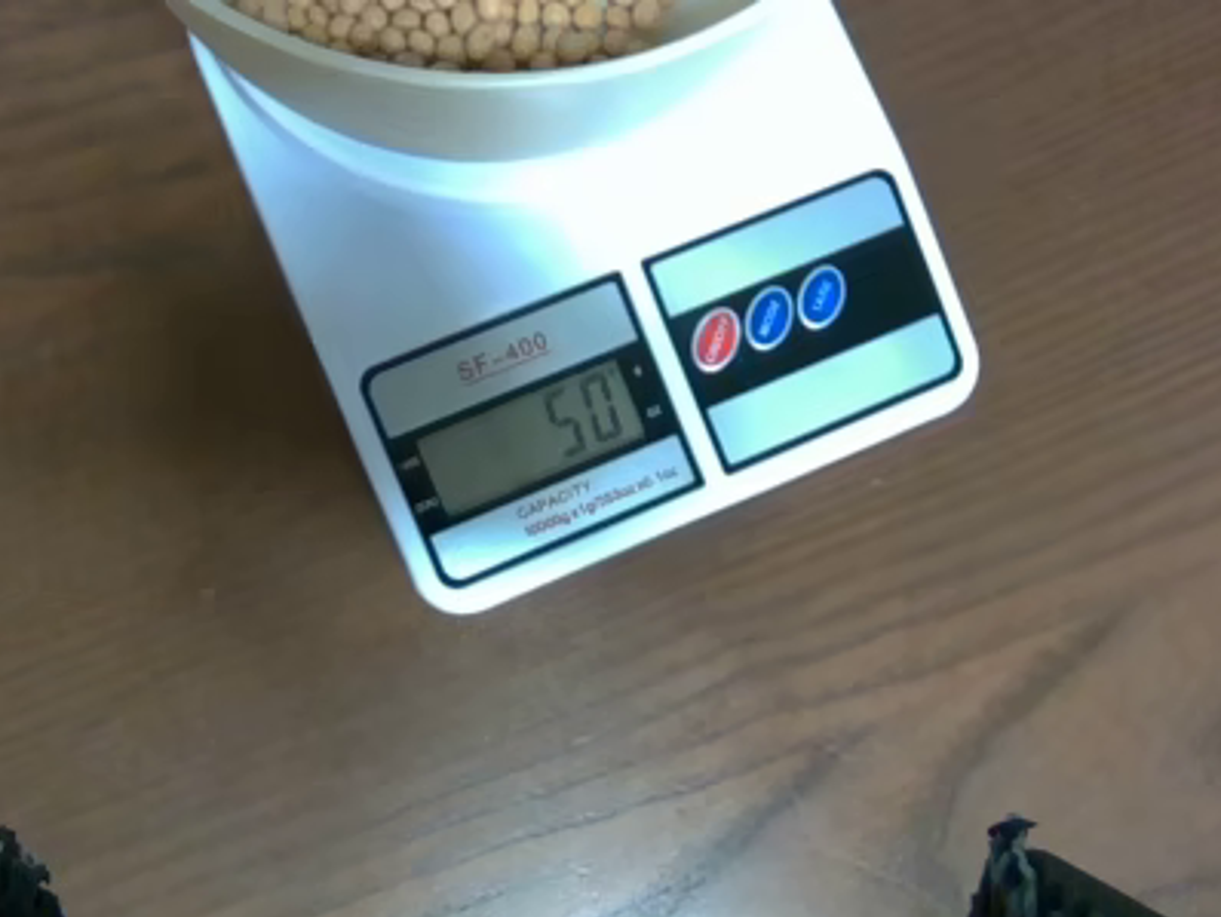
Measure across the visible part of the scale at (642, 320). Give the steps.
Actual span ≈ 14.9 cm
Edges: (314, 338), (878, 104)
Span in pixels = sqrt((878 - 314)^2 + (338 - 104)^2) = 611 px
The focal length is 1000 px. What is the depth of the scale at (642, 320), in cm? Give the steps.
Depth = focal length * actual span / span in pixels = 1000 * 14.9 / 611 = 24.4 cm
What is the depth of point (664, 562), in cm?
25.1
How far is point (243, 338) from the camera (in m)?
0.251
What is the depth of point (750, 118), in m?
0.241
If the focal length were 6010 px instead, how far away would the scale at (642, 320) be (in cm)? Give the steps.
Depth = focal length * actual span / span in pixels = 6010 * 14.9 / 611 = 146.6 cm
